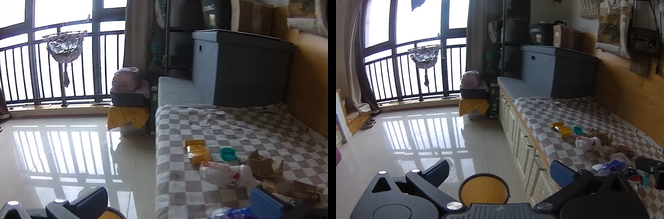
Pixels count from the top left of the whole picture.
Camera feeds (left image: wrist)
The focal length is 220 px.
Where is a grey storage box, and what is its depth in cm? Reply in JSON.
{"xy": [241, 68], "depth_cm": 90.0}
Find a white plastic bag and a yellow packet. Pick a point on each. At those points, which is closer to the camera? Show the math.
White plastic bag: pixel (223, 173), depth ≈ 48.4 cm
Yellow packet: pixel (197, 152), depth ≈ 58.6 cm
Compare the depths: 48.4 < 58.6
Closer to the camera: white plastic bag
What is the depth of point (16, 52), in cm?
200.6
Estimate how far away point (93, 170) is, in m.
1.46
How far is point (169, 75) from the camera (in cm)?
166.9
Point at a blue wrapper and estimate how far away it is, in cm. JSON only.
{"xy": [235, 217], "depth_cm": 35.1}
